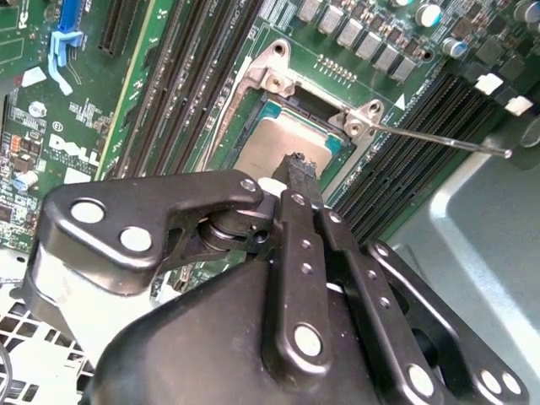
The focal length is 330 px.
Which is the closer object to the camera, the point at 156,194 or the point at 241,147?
the point at 156,194

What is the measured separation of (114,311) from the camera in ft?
0.216

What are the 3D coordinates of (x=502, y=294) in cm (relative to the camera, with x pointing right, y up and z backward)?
(10.1, -4.1, -14.2)

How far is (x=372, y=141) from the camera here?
0.179m

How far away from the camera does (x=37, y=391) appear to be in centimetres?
21.9

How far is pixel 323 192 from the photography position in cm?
19.5

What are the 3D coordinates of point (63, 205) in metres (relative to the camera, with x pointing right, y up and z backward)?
(-0.041, -0.001, -0.067)

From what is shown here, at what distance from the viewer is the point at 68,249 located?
0.211ft

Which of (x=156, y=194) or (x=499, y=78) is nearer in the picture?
(x=156, y=194)

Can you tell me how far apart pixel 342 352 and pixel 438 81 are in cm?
14.2

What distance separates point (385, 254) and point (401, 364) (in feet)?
0.180

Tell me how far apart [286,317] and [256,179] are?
4.76 inches

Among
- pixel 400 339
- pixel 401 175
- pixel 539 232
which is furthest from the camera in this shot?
pixel 401 175

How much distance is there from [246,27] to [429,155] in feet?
0.380

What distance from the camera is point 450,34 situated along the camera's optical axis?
0.150 m

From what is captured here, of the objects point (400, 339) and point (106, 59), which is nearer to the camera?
point (400, 339)

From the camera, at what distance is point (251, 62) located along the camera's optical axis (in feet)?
0.508

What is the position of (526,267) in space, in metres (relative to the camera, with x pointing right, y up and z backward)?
(0.109, -0.029, -0.140)

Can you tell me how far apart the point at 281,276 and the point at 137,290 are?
1.23 inches

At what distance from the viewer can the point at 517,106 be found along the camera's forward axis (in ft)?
0.490

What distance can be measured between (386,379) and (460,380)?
31 millimetres

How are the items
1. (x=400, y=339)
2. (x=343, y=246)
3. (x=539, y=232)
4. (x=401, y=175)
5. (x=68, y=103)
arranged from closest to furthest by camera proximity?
(x=400, y=339)
(x=343, y=246)
(x=539, y=232)
(x=68, y=103)
(x=401, y=175)

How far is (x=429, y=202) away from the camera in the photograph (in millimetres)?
199
